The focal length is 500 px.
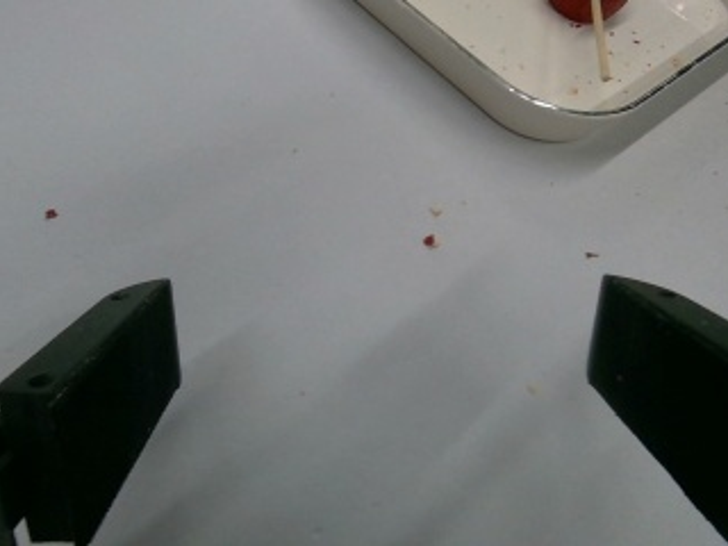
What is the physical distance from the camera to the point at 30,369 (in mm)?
59

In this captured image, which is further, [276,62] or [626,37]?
[626,37]

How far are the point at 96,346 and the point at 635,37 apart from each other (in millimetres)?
215

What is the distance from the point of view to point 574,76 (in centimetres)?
17.7

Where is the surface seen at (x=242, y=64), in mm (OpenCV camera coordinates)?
(-41, -69, 161)

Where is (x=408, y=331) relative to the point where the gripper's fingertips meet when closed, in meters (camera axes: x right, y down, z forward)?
(0.009, 0.007, 0.011)

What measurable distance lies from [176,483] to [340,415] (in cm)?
3.8

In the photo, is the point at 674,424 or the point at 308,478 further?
the point at 308,478

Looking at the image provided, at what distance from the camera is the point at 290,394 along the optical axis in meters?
0.113

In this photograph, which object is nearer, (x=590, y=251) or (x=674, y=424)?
(x=674, y=424)

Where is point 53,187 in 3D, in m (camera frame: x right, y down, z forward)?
(-0.085, -0.023, 0.129)

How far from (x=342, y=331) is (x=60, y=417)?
0.239 ft

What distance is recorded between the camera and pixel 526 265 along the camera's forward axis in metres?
0.140

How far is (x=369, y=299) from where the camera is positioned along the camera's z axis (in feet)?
0.420

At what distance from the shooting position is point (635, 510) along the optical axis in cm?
11.3

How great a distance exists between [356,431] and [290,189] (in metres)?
0.069

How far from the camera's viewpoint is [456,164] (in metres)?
0.154

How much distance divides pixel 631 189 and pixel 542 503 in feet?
0.333

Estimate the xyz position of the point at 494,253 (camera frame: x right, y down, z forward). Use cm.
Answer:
(3.6, -0.5, 14.0)

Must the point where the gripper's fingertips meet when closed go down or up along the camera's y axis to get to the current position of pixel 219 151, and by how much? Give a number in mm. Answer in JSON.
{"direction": "up", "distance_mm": 43}

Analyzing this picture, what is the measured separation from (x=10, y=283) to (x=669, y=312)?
5.46 inches

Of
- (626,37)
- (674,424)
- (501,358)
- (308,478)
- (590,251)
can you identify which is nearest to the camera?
(674,424)

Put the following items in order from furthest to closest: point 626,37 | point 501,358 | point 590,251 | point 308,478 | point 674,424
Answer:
point 626,37
point 590,251
point 501,358
point 308,478
point 674,424

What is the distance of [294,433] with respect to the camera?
109mm

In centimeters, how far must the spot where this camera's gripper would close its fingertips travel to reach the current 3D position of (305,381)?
2.4

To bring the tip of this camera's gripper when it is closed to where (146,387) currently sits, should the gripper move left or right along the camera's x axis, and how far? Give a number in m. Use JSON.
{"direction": "left", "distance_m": 0.038}

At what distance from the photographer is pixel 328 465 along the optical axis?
0.107 metres
